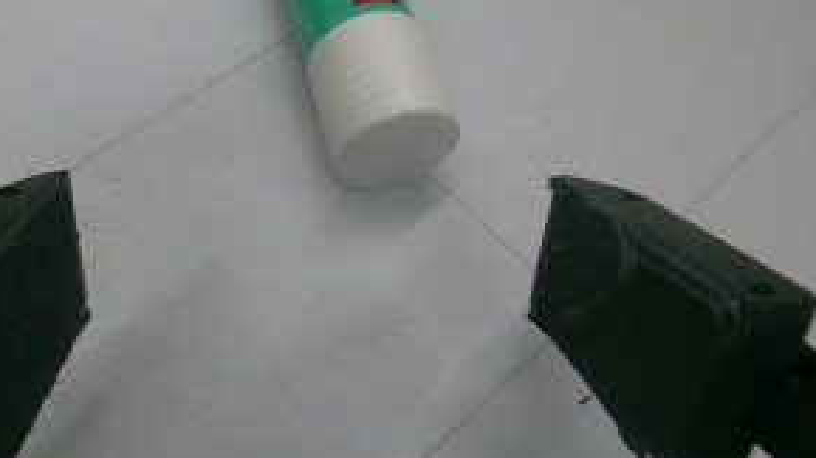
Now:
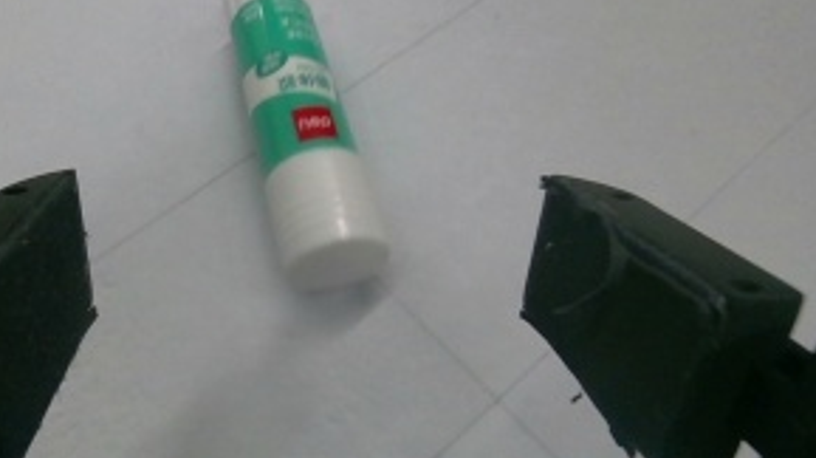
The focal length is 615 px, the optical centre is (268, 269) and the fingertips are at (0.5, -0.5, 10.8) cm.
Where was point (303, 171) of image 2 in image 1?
[358, 37]
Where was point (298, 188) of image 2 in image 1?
[352, 56]
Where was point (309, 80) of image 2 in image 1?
out of view
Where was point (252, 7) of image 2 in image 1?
out of view
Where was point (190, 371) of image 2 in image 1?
[217, 276]
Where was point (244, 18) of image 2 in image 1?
out of view
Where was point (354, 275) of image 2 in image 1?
[416, 161]
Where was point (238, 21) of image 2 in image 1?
out of view
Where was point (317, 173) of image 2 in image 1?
[375, 39]
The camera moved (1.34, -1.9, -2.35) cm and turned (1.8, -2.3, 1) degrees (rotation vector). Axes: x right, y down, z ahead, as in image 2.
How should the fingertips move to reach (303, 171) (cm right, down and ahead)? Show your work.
Match in image 1: (358, 37)
Lens distortion: small
Corrected for the turn = (358, 37) rotated by (-1.8, 2.3, -1) degrees = (378, 56)
Disparity in y = 56 - 171 = -115 px
Pixels from centre = 56 - 269 = -213 px
Depth = (focal length * move down - pixels from centre * move ahead) / disparity = (615 * (-1.9) - (-213) * (-2.35)) / (-115) = (-1168.5 - 500.55) / (-115) = -1669.05 / (-115) = 14.5 cm
Right of the camera = (x - centre x) * depth / focal length = (303 - 268) * 14.5 / 615 = 0.8 cm
Down from the camera = (y - centre y) * depth / focal length = (171 - 269) * 14.5 / 615 = -2.3 cm
From the fingertips = (right, down, depth) - fingertips = (0.8, -2.3, 14.5) - (0.5, -0.5, 10.8) = (0.3, -1.8, 3.7) cm
Is that point where the fingertips would close? no
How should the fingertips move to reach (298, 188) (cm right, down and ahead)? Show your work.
Match in image 1: (352, 56)
Lens distortion: small
Corrected for the turn = (352, 56) rotated by (-1.8, 2.3, -1) degrees = (373, 75)
Disparity in y = 75 - 188 = -113 px
Pixels from centre = 75 - 269 = -194 px
Depth = (focal length * move down - pixels from centre * move ahead) / disparity = (615 * (-1.9) - (-194) * (-2.35)) / (-113) = (-1168.5 - 455.9) / (-113) = -1624.4 / (-113) = 14.4 cm
Right of the camera = (x - centre x) * depth / focal length = (298 - 268) * 14.4 / 615 = 0.7 cm
Down from the camera = (y - centre y) * depth / focal length = (188 - 269) * 14.4 / 615 = -1.9 cm
From the fingertips = (right, down, depth) - fingertips = (0.7, -1.9, 14.4) - (0.5, -0.5, 10.8) = (0.2, -1.4, 3.6) cm
Is that point where the fingertips would close? no
